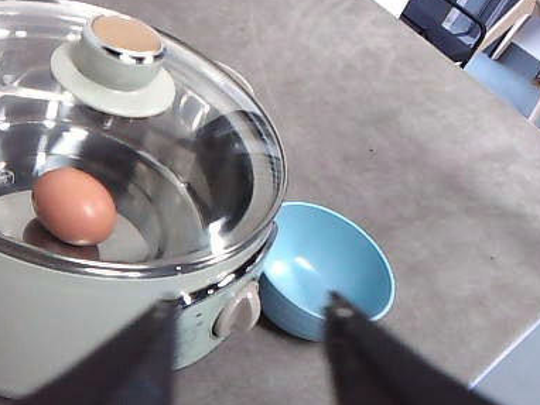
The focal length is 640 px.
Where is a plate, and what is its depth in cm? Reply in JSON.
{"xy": [323, 267], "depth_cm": 52.7}
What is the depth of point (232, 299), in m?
0.354
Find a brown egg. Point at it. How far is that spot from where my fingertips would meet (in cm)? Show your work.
Where the fingertips would meet: at (252, 313), depth ≈ 13.3 cm
Brown egg: at (75, 206), depth ≈ 38.9 cm
Ahead = object depth - fingertip depth = 38.9 - 13.3 = 25.6 cm
Right of the fingertips ≈ -10.7 cm
Down from the fingertips ≈ -1.3 cm
Straight-line distance = sqrt(ahead^2 + right^2 + down^2) = sqrt(25.6^2 + (-10.7)^2 + (-1.3)^2) = 27.8 cm
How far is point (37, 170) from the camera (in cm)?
46.2
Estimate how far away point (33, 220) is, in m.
0.430
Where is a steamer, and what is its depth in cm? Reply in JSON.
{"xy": [43, 267], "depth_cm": 28.6}
